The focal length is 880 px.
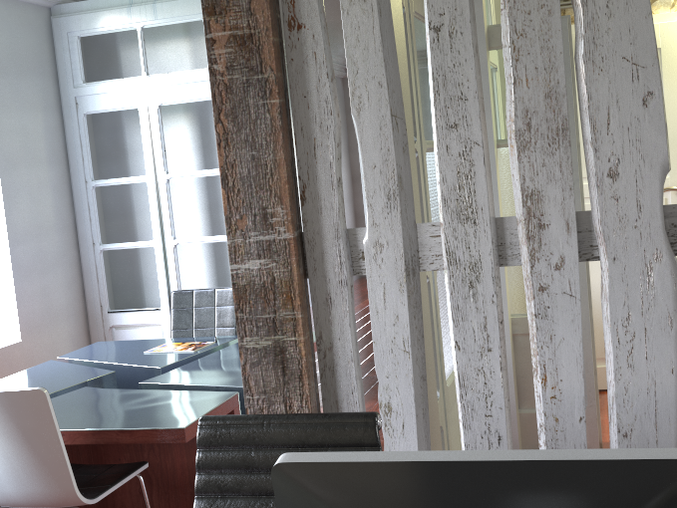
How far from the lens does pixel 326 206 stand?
219 cm

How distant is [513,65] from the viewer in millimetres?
2013

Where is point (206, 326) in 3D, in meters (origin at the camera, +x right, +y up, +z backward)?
(-0.76, -0.42, -5.22)

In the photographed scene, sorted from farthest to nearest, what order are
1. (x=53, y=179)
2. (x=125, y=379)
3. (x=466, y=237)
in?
(x=53, y=179)
(x=125, y=379)
(x=466, y=237)

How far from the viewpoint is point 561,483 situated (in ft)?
3.07

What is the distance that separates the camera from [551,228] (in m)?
2.03

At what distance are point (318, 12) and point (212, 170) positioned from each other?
3698 mm

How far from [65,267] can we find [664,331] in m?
4.73

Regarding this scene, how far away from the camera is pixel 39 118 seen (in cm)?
581

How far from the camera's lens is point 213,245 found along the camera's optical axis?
6202mm

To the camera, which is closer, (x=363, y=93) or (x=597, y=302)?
(x=363, y=93)

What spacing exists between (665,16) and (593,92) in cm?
356

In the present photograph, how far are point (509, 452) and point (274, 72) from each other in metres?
1.39

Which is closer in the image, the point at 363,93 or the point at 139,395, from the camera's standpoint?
the point at 363,93

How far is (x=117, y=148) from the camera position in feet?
20.8

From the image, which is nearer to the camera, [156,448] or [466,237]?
[466,237]

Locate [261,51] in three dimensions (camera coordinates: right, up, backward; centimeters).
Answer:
(-19, 49, -215)

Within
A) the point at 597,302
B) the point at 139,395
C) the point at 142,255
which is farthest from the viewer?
the point at 142,255

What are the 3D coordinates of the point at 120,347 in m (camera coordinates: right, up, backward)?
(-1.22, -0.52, -5.09)

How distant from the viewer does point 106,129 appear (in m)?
6.34

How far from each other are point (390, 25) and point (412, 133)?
0.49 metres

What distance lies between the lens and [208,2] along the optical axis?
2.17 metres

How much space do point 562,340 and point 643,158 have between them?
461mm
